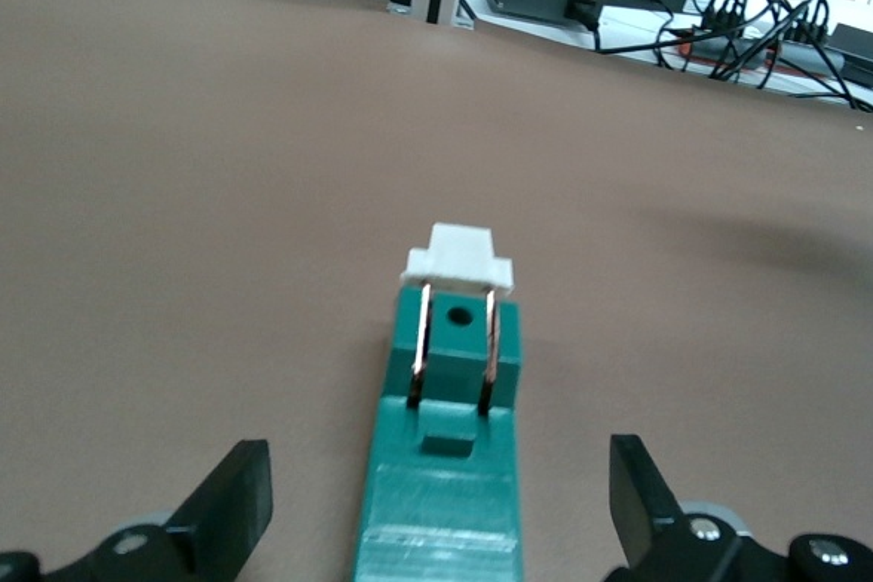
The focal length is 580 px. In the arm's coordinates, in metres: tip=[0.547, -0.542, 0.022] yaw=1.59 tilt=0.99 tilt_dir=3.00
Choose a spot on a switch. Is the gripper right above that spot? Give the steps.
Switch: pixel (446, 478)
Where the gripper would land: (443, 449)
Gap right in the image ≈ 0.001 m
Gap up in the image ≈ -0.010 m
Image right, in the arm's axes = (cos(yaw), sin(yaw)) = (cos(1.59), sin(1.59)) = (-0.019, 1.000)
Image up, in the arm's axes = (-sin(yaw), cos(yaw)) = (-1.000, -0.019)
Move = gap right * image right + gap up * image up = 0.001 * (-0.019, 1.000) + (-0.010) * (-1.000, -0.019) = (0.010, 0.001) m
Goal = tip + move = (0.547, -0.542) + (0.010, 0.001) = (0.557, -0.541) m
Length of the move = sqrt(0.010^2 + 0.001^2) = 0.010 m
Lined up (within 0.02 m)? 0.010 < 0.02, so yes
